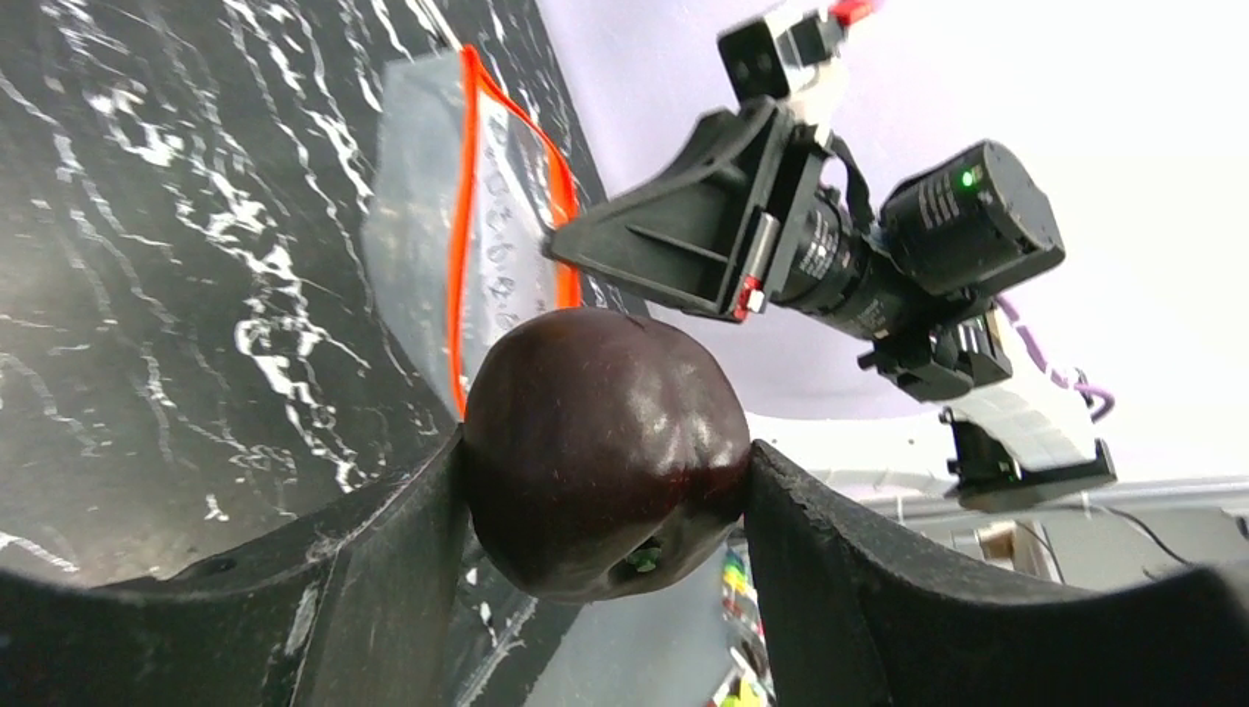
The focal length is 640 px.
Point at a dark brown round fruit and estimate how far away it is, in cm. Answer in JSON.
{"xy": [604, 419], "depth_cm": 11.4}
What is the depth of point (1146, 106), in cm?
61.5
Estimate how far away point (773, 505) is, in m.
0.095
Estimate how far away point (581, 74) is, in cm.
81.0
